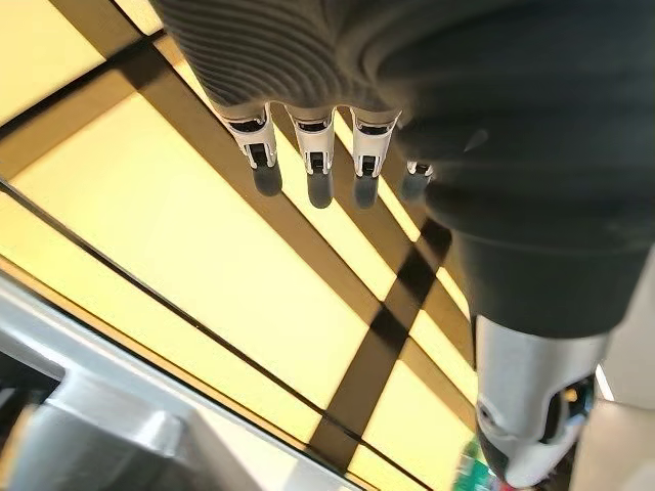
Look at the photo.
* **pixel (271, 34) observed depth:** 6.9 cm.
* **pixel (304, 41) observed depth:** 6.9 cm.
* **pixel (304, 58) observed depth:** 7.4 cm.
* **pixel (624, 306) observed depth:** 7.5 cm.
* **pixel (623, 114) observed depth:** 4.9 cm.
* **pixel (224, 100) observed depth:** 9.6 cm.
